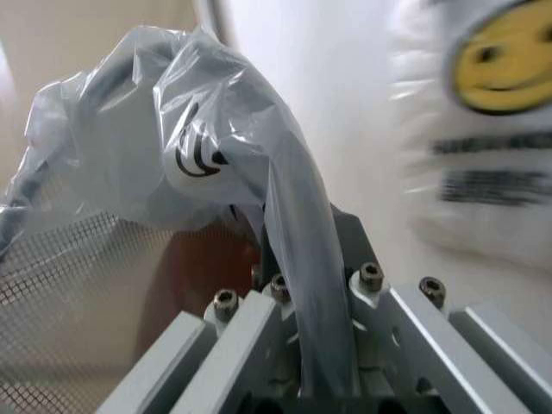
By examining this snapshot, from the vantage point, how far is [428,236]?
44.0cm

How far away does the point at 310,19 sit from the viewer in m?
0.599

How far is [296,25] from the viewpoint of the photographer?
25.49 inches

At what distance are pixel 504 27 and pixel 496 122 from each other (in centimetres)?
7.6

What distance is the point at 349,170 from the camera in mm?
595

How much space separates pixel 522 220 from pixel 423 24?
0.715 ft

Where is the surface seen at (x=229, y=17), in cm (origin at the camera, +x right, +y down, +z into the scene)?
(-15.2, -49.8, 96.6)

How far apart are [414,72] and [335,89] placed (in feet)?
0.666

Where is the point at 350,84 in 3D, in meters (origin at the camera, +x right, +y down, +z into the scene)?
(0.148, -0.180, 0.539)

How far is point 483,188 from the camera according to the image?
1.158 ft

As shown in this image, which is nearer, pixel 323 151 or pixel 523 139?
pixel 523 139

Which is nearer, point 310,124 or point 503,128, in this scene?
point 503,128

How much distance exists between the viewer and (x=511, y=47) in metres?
0.298

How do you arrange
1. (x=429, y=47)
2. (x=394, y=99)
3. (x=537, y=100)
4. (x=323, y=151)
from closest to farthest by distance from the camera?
(x=537, y=100), (x=429, y=47), (x=394, y=99), (x=323, y=151)

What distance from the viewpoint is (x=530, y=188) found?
0.310 m

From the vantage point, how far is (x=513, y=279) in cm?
35.9

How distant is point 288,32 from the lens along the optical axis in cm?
68.1

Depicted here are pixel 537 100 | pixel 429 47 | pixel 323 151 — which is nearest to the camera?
pixel 537 100

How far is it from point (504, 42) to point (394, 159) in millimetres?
202

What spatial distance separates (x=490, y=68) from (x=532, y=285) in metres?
0.206

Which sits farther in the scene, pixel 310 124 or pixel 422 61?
pixel 310 124

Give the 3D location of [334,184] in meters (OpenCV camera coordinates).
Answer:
(0.141, -0.044, 0.652)

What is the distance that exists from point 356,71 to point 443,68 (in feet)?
0.606
